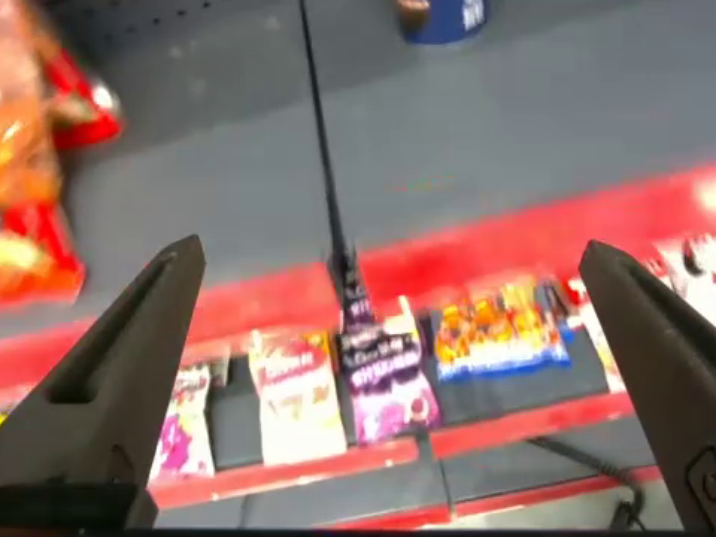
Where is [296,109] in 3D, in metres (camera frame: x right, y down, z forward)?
(-0.044, -0.112, 0.348)

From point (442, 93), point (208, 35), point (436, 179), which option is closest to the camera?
point (436, 179)

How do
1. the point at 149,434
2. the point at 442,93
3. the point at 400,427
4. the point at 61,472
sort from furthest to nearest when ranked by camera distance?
the point at 400,427 → the point at 442,93 → the point at 149,434 → the point at 61,472

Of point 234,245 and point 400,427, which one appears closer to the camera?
point 234,245

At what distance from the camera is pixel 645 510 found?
0.897 m

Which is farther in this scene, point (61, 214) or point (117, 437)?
point (61, 214)

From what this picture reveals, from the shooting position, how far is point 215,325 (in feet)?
0.955

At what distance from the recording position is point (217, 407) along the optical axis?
68.8cm

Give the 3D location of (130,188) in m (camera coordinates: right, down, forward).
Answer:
(-0.160, -0.056, 0.344)

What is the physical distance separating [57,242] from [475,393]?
1.601ft

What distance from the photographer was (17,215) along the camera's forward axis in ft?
0.971

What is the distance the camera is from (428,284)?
0.274 m

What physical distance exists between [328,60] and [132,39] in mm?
220

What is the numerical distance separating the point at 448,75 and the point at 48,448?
32.1 cm

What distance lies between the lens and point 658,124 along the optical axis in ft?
0.873

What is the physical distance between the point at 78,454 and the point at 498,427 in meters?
0.599

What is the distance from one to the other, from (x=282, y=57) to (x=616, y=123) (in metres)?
0.249

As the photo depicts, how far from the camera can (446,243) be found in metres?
0.262

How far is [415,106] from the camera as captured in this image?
32.0cm

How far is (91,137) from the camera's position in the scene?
38.8 centimetres

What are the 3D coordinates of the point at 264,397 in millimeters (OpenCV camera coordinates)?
(-126, 175, 655)

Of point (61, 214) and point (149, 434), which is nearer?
point (149, 434)

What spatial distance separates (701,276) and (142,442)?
0.681 m
